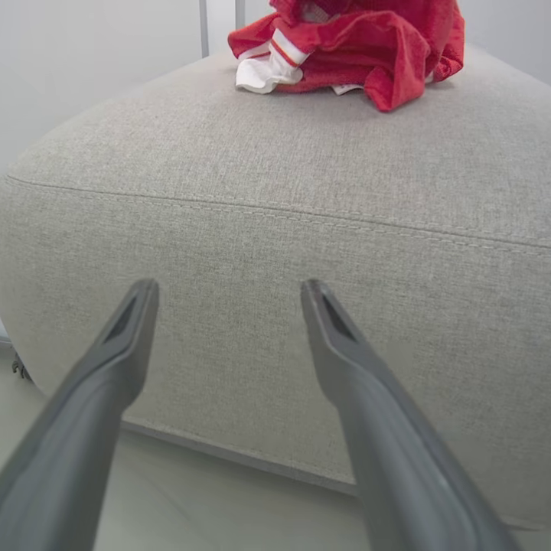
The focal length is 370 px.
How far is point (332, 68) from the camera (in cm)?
29.4
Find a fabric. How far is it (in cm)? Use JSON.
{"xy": [382, 44], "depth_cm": 26.3}
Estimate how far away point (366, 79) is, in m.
0.288
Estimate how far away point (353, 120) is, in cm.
26.4
